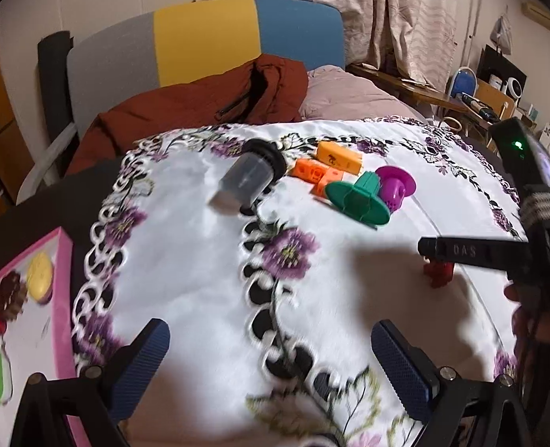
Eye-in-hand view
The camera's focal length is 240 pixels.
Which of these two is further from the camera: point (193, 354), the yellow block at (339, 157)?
The yellow block at (339, 157) is deeper.
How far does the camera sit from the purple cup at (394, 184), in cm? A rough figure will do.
About 26 cm from the camera.
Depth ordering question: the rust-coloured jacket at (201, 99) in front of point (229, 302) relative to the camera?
no
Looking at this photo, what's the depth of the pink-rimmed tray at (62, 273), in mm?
Around 179 mm.
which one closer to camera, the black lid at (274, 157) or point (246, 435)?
Point (246, 435) is the nearer one.
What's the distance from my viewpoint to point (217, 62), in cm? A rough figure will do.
Its depth is about 73 cm.
